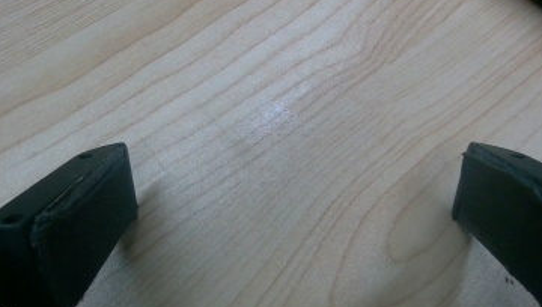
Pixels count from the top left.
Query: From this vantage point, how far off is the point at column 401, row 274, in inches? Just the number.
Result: 3
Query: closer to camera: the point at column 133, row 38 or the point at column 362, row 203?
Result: point at column 362, row 203
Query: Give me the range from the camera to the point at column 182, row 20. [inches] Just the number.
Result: 5
